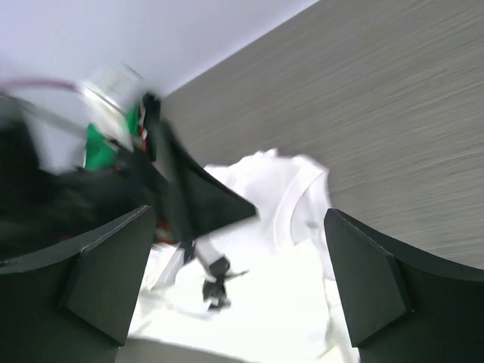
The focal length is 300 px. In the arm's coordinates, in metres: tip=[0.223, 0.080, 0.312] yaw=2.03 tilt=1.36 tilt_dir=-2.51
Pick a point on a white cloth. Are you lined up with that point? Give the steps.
White cloth: at (284, 317)
Going straight down, the gripper lands at: (384, 276)
Gap right in the image ≈ -0.144 m
Gap up in the image ≈ -0.048 m
Image right, in the arm's axes = (cos(yaw), sin(yaw)) = (cos(2.03), sin(2.03)) = (-0.443, 0.896)
Image up, in the arm's axes = (-sin(yaw), cos(yaw)) = (-0.896, -0.443)
Move = gap right * image right + gap up * image up = -0.144 * (-0.443, 0.896) + (-0.048) * (-0.896, -0.443) = (0.107, -0.108) m
New position = tip + move = (0.223, 0.080) + (0.107, -0.108) = (0.330, -0.028) m
Length of the move = sqrt(0.107^2 + (-0.108)^2) = 0.152 m
Lined up (within 0.02 m)? 0.152 >= 0.02, so no
